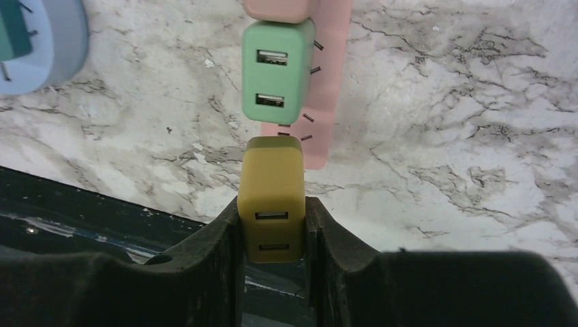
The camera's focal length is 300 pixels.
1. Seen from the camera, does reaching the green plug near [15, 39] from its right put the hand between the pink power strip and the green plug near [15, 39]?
yes
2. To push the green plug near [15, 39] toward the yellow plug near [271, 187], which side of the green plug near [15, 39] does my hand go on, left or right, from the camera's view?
left
